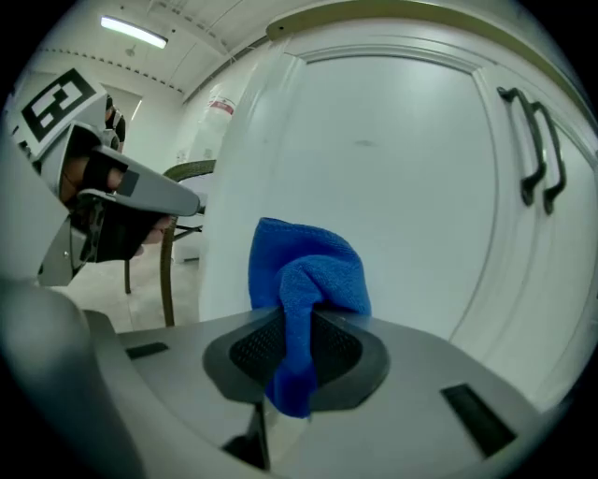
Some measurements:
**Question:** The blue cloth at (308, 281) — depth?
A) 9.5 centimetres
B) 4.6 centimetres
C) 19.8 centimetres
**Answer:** A

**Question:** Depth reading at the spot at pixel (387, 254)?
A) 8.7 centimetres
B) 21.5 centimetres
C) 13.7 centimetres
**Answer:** A

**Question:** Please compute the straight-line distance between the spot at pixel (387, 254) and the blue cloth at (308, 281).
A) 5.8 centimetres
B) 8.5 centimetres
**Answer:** A

